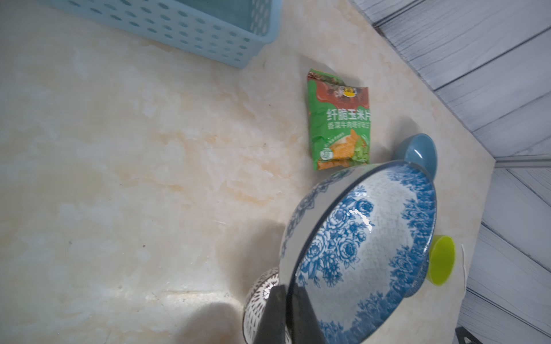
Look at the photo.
How far does the green snack bag at (340, 122) lie from the point of view of this shot, in cm? Round it. Just the number. 30
Depth check: which is nearer the camera, the spot at pixel (154, 31) or the blue-floral bowl at (367, 247)? blue-floral bowl at (367, 247)
How far does the spot at pixel (262, 41) lie from the point of view of this shot, in cm? Round it. Just the number. 20
